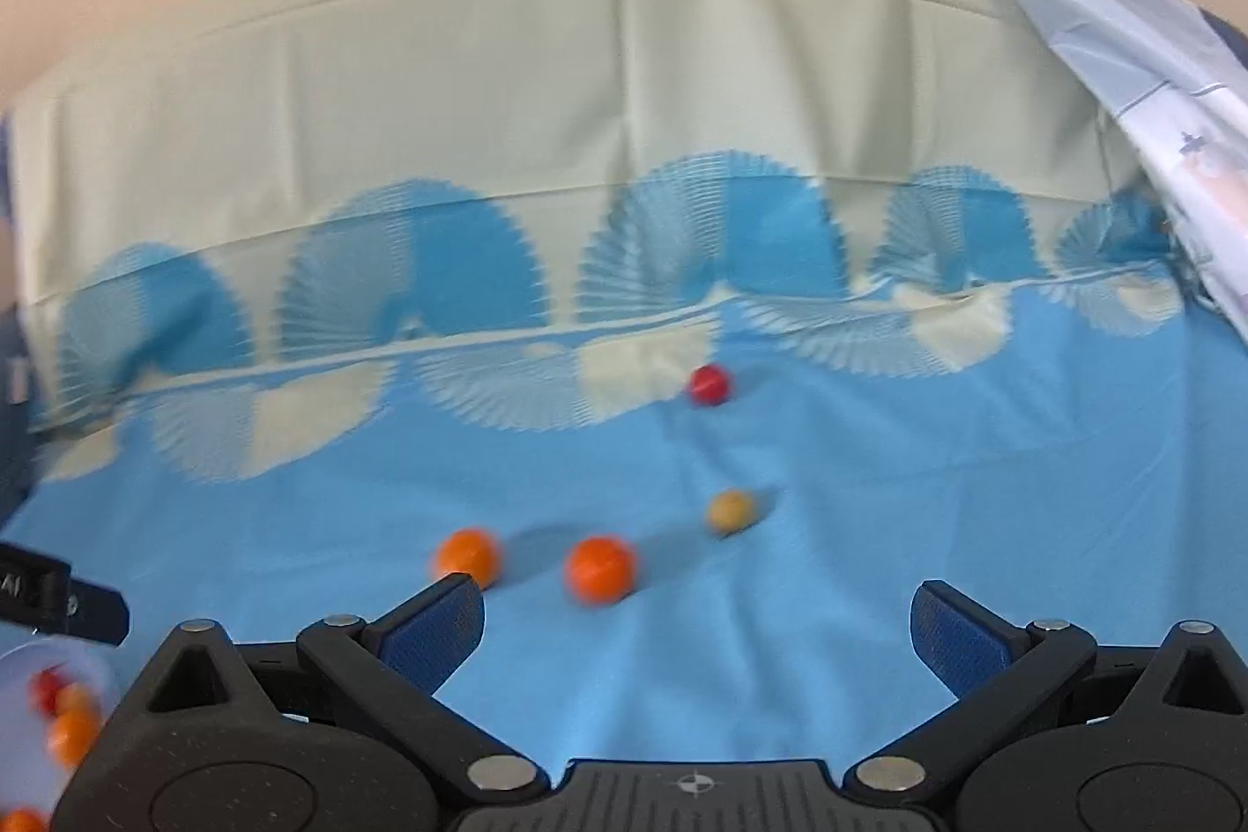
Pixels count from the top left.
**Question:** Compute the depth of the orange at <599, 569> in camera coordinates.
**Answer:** Close to 34.1 cm.

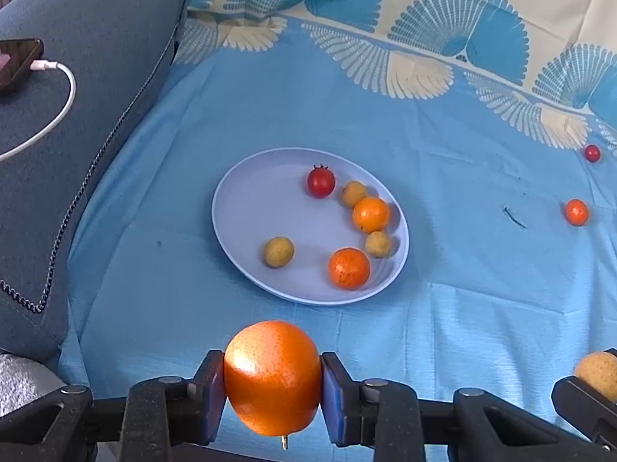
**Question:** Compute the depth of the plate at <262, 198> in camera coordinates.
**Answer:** Close to 45.6 cm.

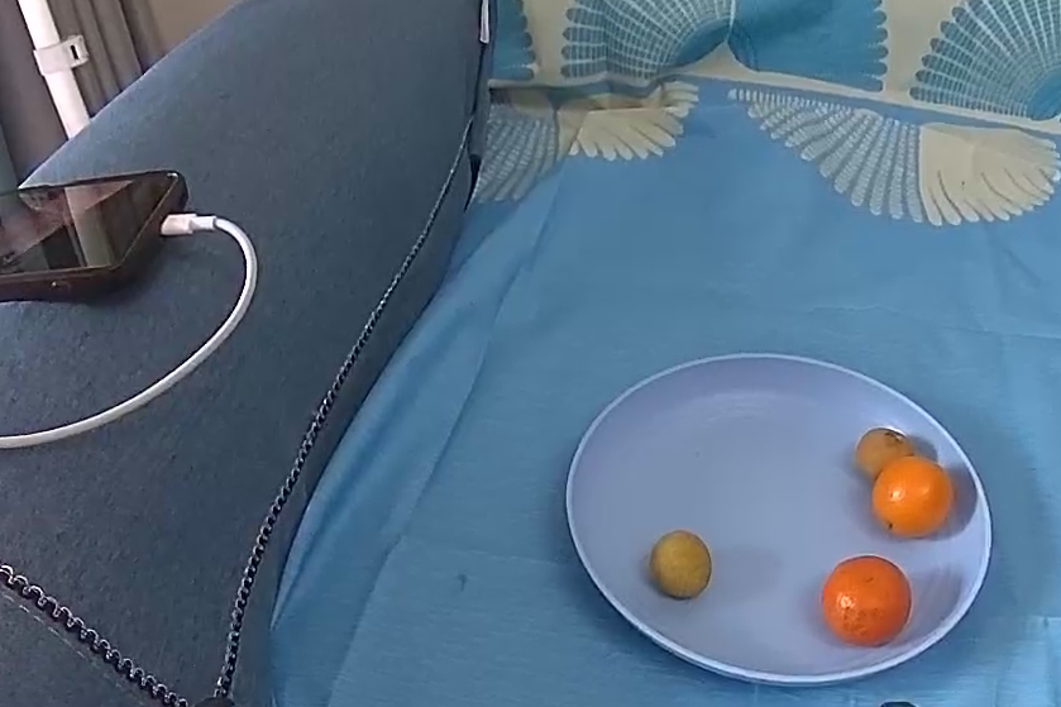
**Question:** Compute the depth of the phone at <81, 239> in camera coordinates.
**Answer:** Close to 34.4 cm.

